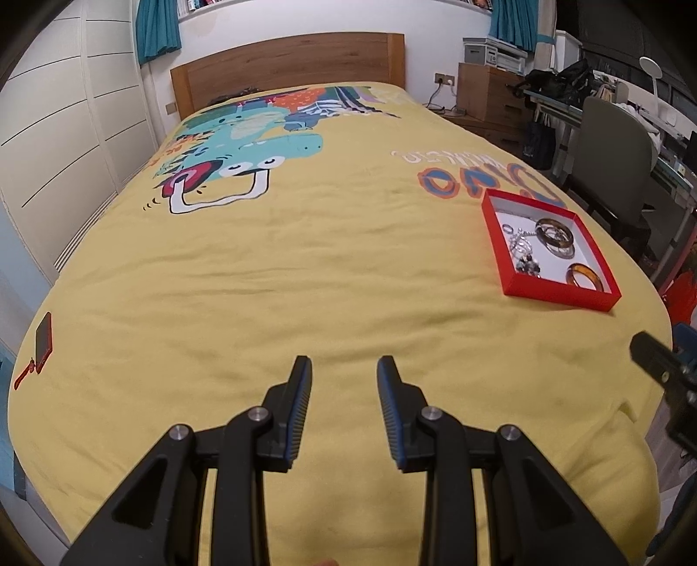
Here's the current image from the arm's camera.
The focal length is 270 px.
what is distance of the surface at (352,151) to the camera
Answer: 57.2 centimetres.
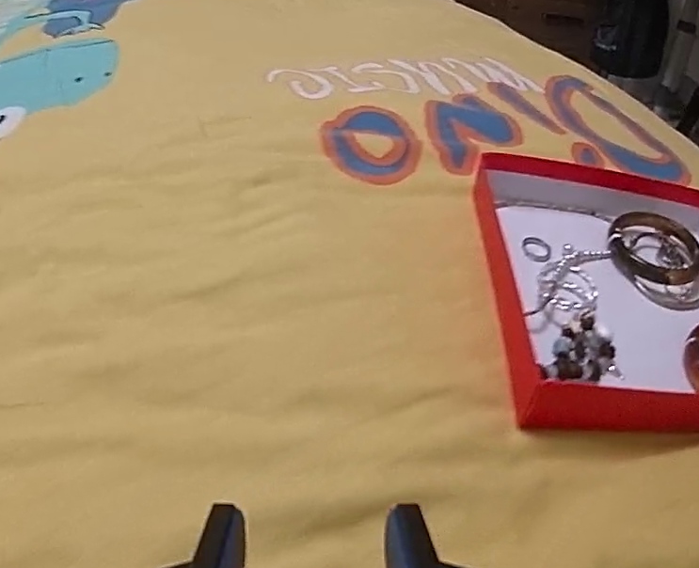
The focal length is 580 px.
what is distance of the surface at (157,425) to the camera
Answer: 25.8 centimetres.
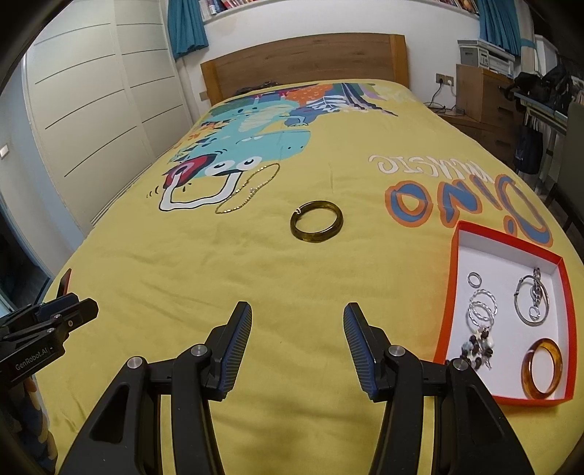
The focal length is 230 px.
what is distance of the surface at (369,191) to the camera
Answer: 34.9 centimetres.
